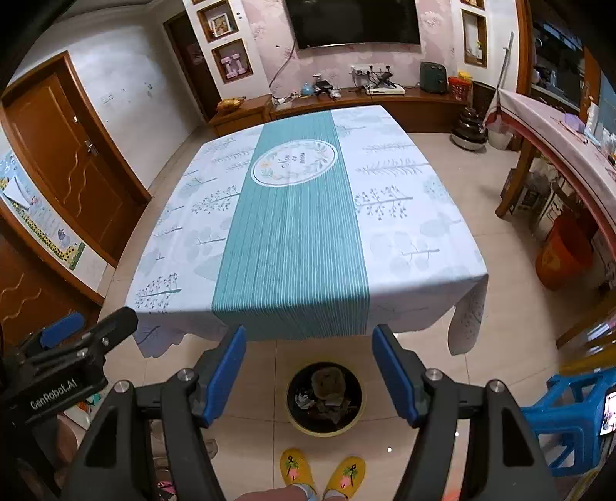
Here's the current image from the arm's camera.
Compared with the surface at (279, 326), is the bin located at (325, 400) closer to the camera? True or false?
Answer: false
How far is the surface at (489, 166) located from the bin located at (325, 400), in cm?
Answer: 194.3 centimeters
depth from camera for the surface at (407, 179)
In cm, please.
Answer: 40.0 centimeters
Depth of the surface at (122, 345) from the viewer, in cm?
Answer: 109.5 centimeters
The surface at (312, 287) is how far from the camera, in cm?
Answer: 31.5 centimeters
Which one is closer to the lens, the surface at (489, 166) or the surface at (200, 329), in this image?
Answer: the surface at (200, 329)
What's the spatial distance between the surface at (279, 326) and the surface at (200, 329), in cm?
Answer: 15.5 centimeters
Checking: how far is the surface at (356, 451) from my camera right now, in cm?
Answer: 64.8 centimeters
